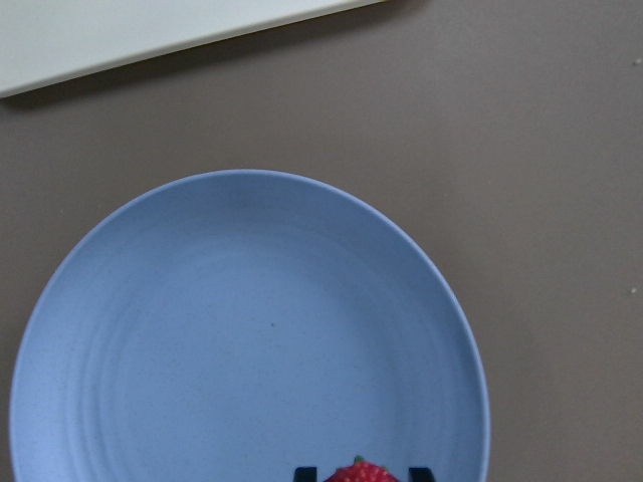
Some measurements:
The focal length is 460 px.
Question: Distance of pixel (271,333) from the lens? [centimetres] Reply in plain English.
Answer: Close to 24.0 cm.

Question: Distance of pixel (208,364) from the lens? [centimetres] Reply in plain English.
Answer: Close to 24.3 cm.

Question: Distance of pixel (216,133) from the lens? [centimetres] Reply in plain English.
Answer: Close to 26.3 cm.

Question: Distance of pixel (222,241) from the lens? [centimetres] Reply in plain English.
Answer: Close to 24.6 cm.

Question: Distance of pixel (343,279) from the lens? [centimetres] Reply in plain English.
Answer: Close to 23.6 cm.

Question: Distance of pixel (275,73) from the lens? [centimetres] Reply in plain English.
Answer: Close to 26.3 cm.

